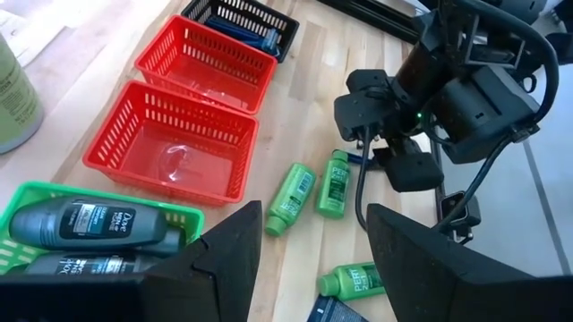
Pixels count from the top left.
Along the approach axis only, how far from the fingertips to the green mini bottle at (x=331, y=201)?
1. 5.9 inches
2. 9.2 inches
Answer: 2
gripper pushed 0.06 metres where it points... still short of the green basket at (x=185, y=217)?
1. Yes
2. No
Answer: 1
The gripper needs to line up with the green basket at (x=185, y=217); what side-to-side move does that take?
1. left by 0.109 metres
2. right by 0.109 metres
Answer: 1
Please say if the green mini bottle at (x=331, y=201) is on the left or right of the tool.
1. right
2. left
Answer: 1
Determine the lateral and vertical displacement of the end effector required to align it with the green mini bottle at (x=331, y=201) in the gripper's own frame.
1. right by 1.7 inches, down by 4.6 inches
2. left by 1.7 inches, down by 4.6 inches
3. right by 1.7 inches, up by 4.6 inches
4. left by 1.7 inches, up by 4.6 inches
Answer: 1
